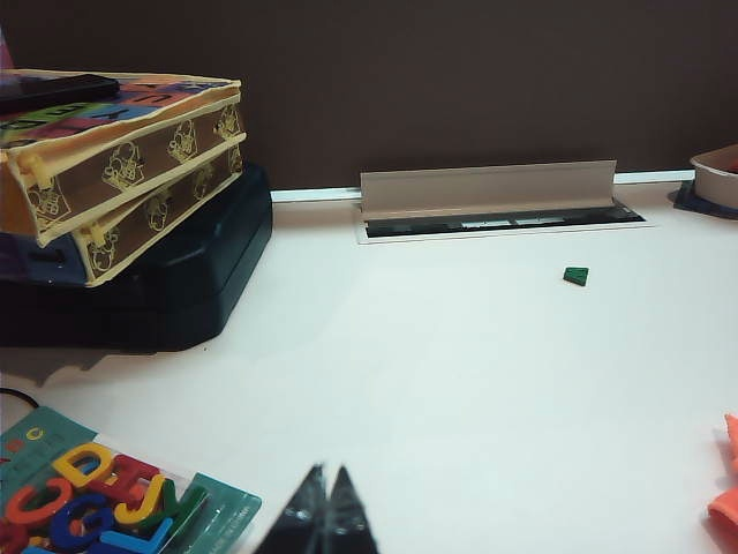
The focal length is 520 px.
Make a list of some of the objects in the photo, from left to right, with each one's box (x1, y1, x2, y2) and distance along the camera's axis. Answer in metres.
- black plastic case: [0, 165, 272, 352]; 0.436 m
- black remote: [0, 74, 119, 114]; 0.433 m
- colorful plastic letter pack: [0, 407, 261, 554]; 0.287 m
- orange plastic object: [6, 478, 74, 529]; 0.274 m
- orange plastic object: [69, 519, 84, 537]; 0.270 m
- orange plastic object: [130, 484, 148, 506]; 0.291 m
- small green object: [564, 267, 588, 286]; 0.566 m

